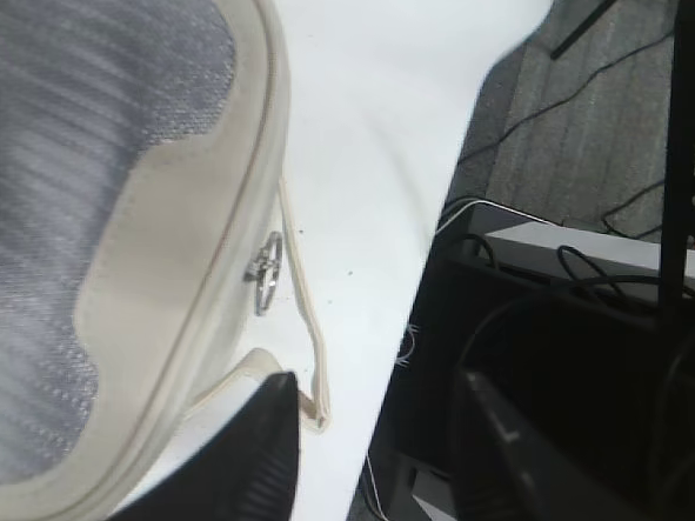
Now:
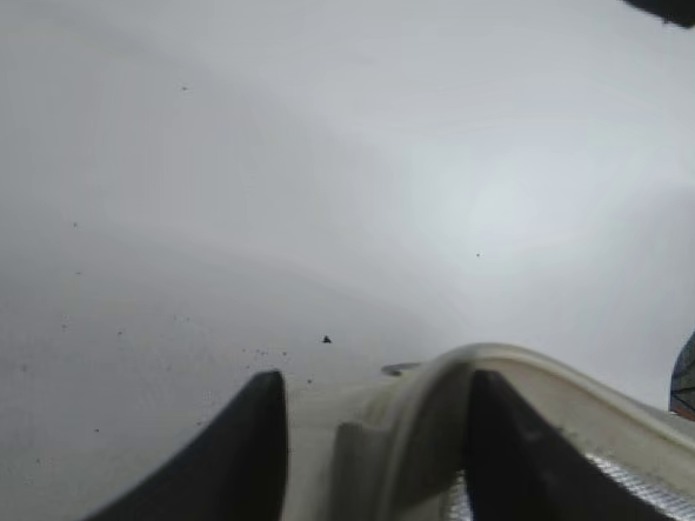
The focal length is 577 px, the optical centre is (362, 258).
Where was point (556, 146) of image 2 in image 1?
out of view
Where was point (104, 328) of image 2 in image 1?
out of view
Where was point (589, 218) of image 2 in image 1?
out of view
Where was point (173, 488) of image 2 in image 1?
on the gripper
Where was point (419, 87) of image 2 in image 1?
out of view
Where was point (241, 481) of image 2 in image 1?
on the gripper
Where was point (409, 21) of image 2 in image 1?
out of view
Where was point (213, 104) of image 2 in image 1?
out of view
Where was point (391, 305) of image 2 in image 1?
out of view
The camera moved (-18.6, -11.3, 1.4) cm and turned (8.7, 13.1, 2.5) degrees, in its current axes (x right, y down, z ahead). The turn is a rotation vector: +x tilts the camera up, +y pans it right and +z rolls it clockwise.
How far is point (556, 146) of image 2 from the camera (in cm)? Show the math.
In image 1: out of view, so can't triangulate
Estimated depth ≈ 32.5 cm
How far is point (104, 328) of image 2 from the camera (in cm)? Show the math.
In image 1: out of view, so can't triangulate
Estimated depth ≈ 22.5 cm
